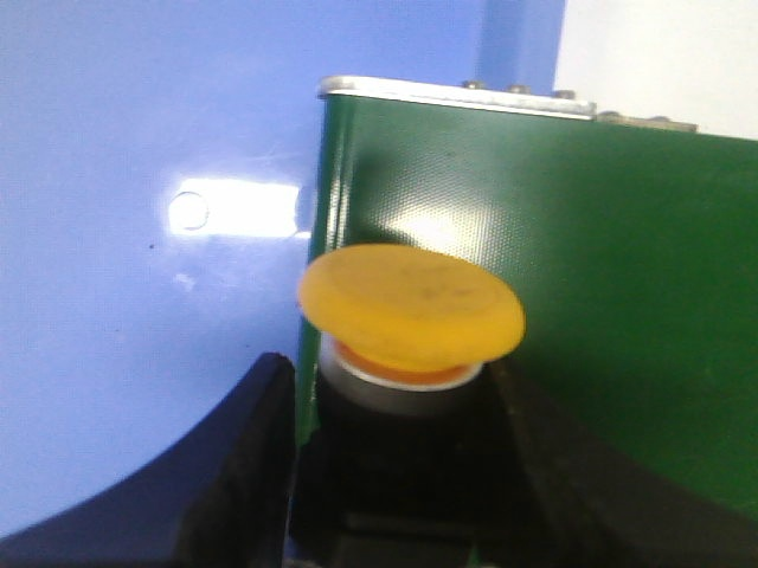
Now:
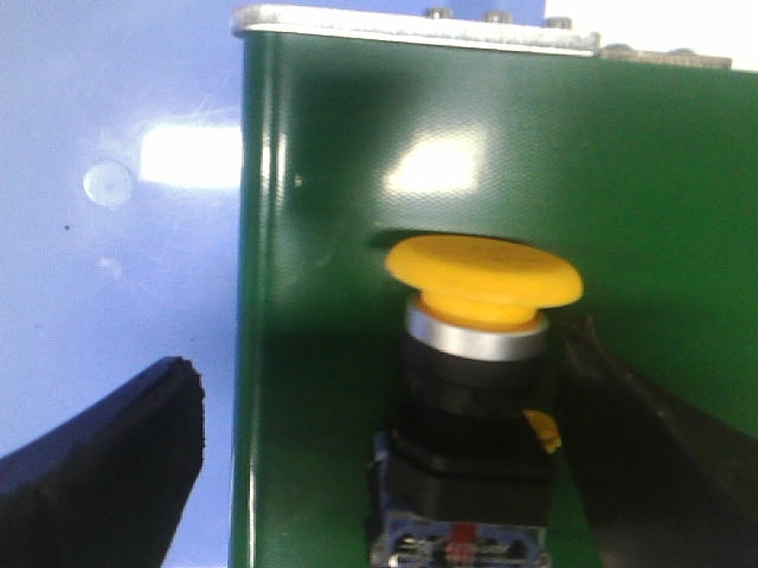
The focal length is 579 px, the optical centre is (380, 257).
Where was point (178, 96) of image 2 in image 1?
[252, 143]
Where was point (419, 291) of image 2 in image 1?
moved
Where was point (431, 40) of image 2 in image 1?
[469, 105]
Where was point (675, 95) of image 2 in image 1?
[653, 156]
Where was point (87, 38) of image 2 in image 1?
[183, 94]
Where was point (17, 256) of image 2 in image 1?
[107, 267]
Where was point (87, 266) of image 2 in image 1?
[164, 279]
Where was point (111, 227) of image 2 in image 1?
[188, 247]
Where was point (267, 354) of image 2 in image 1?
hidden
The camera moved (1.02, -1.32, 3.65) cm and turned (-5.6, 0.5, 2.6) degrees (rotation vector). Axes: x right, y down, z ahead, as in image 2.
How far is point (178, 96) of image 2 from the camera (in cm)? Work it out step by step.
Match in image 1: (252, 143)
Lens distortion: small
Corrected for the turn = (252, 143) rotated by (5.6, -0.5, -2.6) degrees = (237, 89)
Parallax in x = 237 - 178 = 59 px
Pixels from centre = 237 - 380 = -143 px
Depth = (focal length * move right - pixels from centre * move ahead) / parallax = (579 * 1.02 - (-143) * 3.65) / 59 = (590.58 - (-521.95)) / 59 = 1112.53 / 59 = 18.9 cm
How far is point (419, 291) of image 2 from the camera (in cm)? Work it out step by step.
Match in image 1: it moved, so can't triangulate
Estimated depth ≈ 13.2 cm
